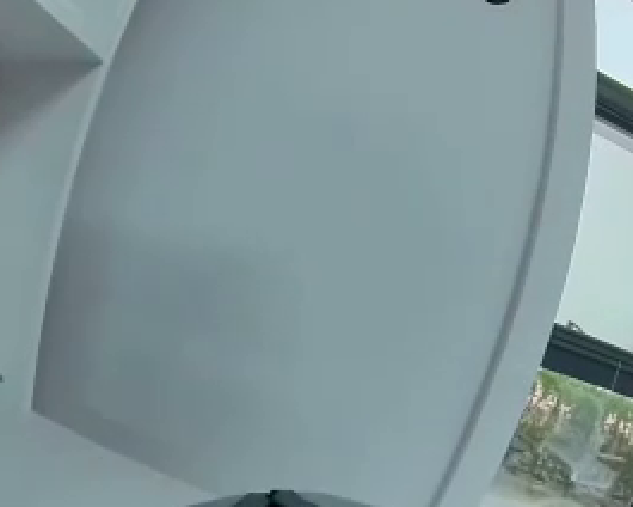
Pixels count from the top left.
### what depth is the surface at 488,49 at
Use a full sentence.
The range from the camera to the surface at 488,49 is 71.9 cm.

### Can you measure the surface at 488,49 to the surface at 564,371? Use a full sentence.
The surface at 488,49 and the surface at 564,371 sit about 85.3 cm from each other.

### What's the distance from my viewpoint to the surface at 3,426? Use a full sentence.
From the viewpoint of this photo, the surface at 3,426 is 32.1 cm away.

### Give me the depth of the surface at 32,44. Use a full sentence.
The picture puts the surface at 32,44 at a depth of 35.5 cm.

